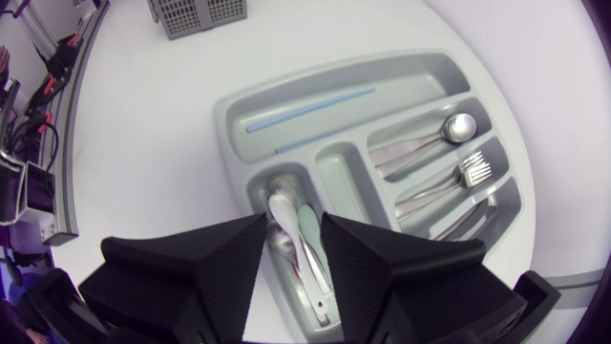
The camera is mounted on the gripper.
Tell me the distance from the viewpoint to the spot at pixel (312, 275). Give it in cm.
19.2

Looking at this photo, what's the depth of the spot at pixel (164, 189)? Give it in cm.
21.1

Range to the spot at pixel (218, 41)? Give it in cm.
28.6

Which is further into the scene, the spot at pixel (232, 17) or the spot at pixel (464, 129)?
spot at pixel (232, 17)

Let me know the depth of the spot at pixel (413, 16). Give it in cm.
37.2

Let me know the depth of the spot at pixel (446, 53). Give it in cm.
24.9

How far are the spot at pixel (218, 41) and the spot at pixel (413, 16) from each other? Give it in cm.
43.6

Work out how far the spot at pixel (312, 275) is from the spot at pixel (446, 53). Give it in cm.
35.9

